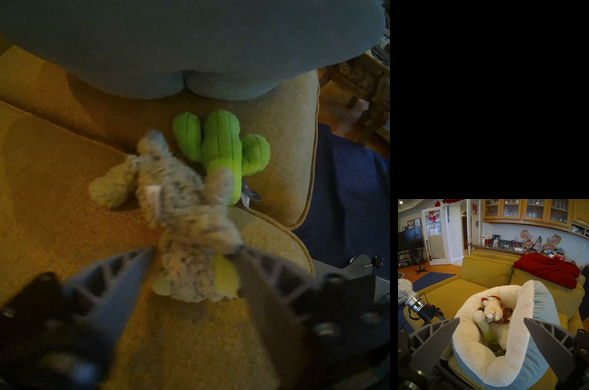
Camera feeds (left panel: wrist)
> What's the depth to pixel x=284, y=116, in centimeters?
25.6 cm
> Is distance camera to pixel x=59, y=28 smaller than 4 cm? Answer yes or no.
No
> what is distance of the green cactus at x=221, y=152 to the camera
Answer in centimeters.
18.0 cm
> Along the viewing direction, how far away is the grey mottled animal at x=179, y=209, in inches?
4.4 in
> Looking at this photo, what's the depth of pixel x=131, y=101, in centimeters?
22.7 cm
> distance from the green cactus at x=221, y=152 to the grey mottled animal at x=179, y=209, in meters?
0.091 m
